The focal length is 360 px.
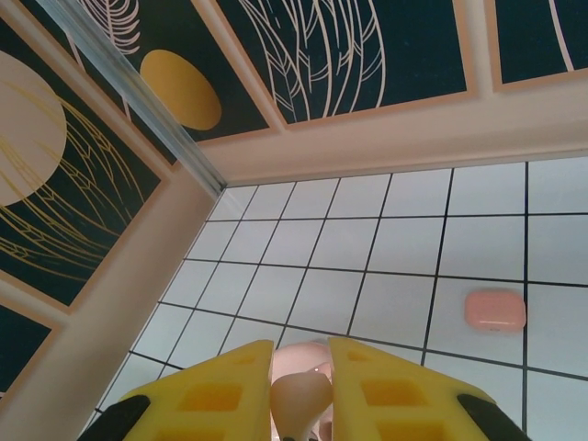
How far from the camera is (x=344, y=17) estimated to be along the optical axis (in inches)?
19.02

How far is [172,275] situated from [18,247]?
0.859 ft

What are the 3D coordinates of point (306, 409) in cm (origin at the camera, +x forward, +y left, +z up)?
(9.1, -0.3, -4.7)

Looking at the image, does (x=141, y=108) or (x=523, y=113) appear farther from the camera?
(x=141, y=108)

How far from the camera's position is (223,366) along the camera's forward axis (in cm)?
7.5

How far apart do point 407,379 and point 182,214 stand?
81.4cm

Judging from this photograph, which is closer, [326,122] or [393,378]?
[393,378]

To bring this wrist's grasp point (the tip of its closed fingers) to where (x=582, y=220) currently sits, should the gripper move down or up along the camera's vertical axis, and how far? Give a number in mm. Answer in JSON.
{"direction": "up", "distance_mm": 38}

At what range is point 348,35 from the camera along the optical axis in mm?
500

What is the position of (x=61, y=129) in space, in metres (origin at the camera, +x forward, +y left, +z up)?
(0.629, 0.407, 0.167)

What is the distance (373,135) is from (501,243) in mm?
273

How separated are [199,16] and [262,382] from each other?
62.1 cm

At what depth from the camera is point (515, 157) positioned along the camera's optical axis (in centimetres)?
53.2

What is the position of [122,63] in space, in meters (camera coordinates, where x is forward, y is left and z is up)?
(0.692, 0.329, 0.308)

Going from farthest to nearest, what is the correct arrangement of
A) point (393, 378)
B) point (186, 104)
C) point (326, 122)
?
point (186, 104), point (326, 122), point (393, 378)

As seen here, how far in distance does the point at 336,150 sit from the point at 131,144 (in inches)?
16.35

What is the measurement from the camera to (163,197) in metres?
0.80

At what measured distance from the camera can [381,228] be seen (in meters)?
0.57

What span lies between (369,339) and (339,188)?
0.30m

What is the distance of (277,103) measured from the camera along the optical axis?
0.64m

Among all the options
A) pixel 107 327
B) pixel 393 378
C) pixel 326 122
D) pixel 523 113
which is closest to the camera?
pixel 393 378

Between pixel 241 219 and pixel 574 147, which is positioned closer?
pixel 574 147

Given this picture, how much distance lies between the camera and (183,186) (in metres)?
0.84

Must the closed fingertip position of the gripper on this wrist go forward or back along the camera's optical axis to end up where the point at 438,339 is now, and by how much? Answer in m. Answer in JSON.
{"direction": "forward", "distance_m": 0.329}

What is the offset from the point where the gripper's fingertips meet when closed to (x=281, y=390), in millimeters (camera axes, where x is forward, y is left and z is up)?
(0, 5, -9)

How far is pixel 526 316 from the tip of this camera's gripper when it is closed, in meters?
0.40

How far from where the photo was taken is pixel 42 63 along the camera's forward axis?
60.5 centimetres
